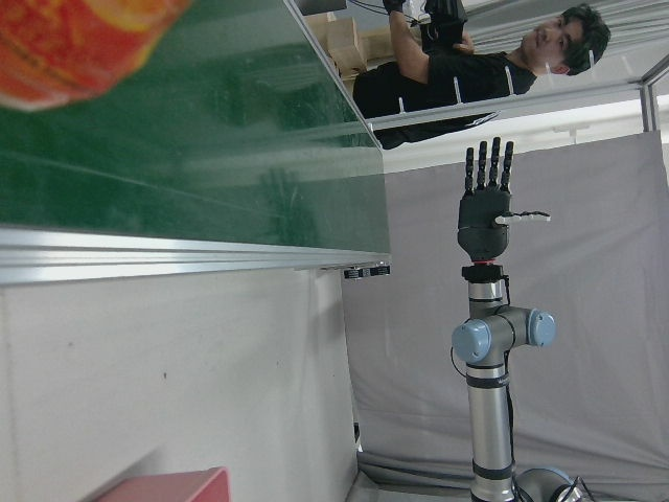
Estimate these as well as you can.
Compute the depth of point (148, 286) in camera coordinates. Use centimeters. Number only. 56.3
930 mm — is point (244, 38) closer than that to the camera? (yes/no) yes
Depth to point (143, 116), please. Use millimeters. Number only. 234
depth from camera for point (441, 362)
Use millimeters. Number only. 1445
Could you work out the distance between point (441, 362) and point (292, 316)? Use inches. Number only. 23.8
